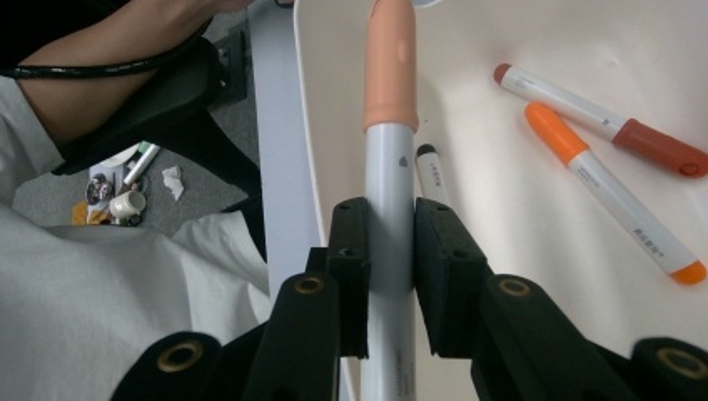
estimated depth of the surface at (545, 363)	2 in
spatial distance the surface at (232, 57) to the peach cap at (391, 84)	56 in
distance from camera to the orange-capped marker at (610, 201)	8 in
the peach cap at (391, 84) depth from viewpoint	4 in
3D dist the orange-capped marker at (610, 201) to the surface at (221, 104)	53 in
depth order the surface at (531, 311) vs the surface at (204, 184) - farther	The surface at (204, 184)
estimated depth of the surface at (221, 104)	52 in
